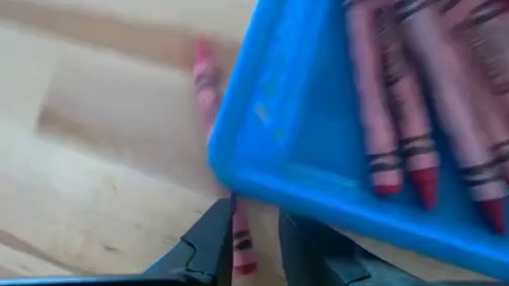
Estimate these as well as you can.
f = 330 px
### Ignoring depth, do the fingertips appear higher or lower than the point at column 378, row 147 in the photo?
lower

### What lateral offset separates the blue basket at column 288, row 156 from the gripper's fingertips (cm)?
1.0 centimetres to the right

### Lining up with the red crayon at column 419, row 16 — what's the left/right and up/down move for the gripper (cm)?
5.3 centimetres to the right, 6.2 centimetres up

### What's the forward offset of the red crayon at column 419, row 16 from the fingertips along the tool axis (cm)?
2.6 centimetres

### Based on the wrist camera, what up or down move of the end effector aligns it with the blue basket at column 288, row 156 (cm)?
1.4 centimetres up

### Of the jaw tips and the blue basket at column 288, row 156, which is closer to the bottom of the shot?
the jaw tips

